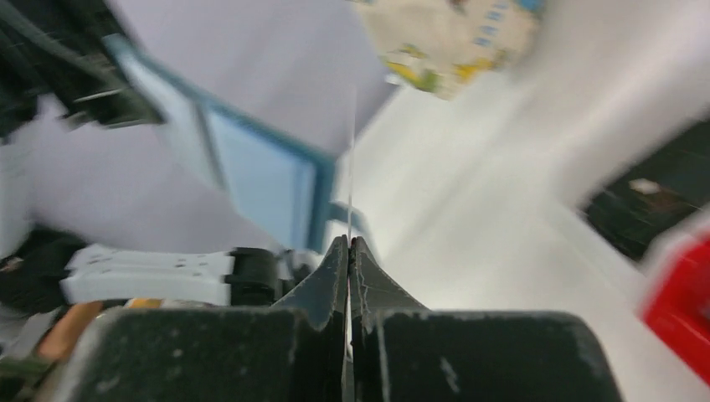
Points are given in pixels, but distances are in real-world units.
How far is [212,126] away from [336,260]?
0.124 metres

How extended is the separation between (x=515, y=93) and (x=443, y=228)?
215 mm

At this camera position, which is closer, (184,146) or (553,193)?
(184,146)

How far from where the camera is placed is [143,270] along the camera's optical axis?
46.4 cm

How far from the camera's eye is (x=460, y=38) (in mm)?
353

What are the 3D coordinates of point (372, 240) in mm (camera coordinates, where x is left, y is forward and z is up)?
(-29, 562, -60)

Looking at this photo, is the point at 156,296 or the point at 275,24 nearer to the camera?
the point at 156,296

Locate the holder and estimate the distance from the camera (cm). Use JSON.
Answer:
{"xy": [260, 179], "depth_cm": 20.9}

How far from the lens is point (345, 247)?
127mm

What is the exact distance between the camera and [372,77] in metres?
0.772

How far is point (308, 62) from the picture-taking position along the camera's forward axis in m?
0.721

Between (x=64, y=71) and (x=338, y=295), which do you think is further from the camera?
(x=64, y=71)

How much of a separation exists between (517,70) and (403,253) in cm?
30.9

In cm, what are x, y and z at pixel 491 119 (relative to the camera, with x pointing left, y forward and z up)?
(-19.3, 50.6, 11.6)

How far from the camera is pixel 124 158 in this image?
693 mm

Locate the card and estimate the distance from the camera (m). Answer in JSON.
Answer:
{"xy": [352, 167], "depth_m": 0.728}

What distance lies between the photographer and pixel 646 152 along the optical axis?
0.993 feet

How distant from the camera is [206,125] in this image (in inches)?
7.81

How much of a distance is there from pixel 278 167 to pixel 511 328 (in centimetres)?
16.8
